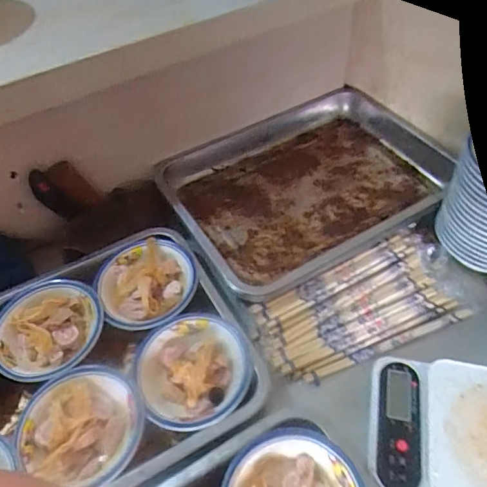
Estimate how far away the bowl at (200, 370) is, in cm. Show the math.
Edge pixels: (194, 312), (194, 431)
Actual size ≈ 13.0 cm
Apparent size = 431 - 312 = 119 px
Focal length ≈ 470 px
Depth = focal length * actual size / apparent size = 470 * 13.0 / 119 = 51.3 cm
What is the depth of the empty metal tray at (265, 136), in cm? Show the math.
Edge pixels: (201, 249), (424, 132)
Actual size ≈ 37.8 cm
Apparent size = sqrt((424 - 201)^2 + (249 - 132)^2) = 252 px
Depth = focal length * actual size / apparent size = 470 * 37.8 / 252 = 70.5 cm
